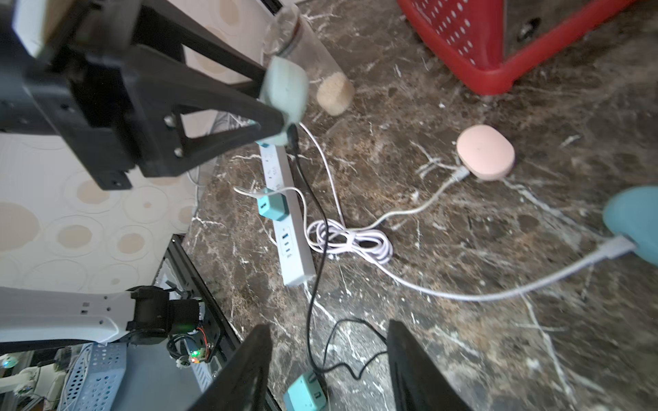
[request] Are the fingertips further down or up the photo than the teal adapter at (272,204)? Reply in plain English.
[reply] The fingertips are further down in the photo.
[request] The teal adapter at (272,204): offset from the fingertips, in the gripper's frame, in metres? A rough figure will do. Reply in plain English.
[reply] The fingertips will meet the teal adapter at (272,204) after a gripper-frame move of 0.09 meters to the left, 0.07 meters down and 0.26 meters forward.
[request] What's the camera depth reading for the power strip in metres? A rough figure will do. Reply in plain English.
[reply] Looks like 0.35 meters.
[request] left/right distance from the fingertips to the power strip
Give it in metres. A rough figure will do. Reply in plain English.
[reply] Close to 0.05 meters to the left.
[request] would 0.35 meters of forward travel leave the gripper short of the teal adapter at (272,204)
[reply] no
